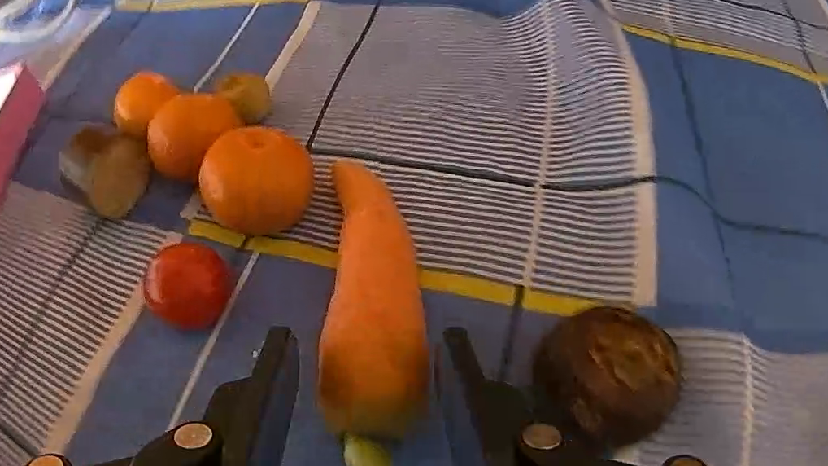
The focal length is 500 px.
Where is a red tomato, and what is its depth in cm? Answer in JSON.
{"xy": [188, 284], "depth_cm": 15.2}
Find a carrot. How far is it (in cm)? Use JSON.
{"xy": [373, 315], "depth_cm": 12.7}
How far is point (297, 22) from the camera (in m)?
0.264
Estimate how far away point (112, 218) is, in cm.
20.0
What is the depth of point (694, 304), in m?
0.130
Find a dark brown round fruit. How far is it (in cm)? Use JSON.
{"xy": [611, 376], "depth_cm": 11.1}
